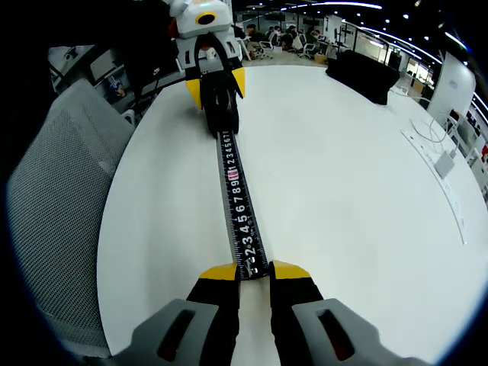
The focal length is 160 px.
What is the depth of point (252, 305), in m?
0.10
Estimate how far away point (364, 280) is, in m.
0.10
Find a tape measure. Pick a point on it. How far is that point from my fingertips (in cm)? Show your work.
Where the fingertips would meet: at (255, 261), depth ~ 12.5 cm
Tape measure: at (246, 243), depth ~ 12.9 cm
Forward = object depth - fingertip depth = 12.9 - 12.5 = 0.4 cm
Right of the fingertips ~ -0.7 cm
Down from the fingertips ~ -1.5 cm
Distance = sqrt(forward**2 + right**2 + down**2) = sqrt(0.4**2 + (-0.7)**2 + (-1.5)**2) = 1.7 cm
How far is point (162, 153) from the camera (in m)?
0.21
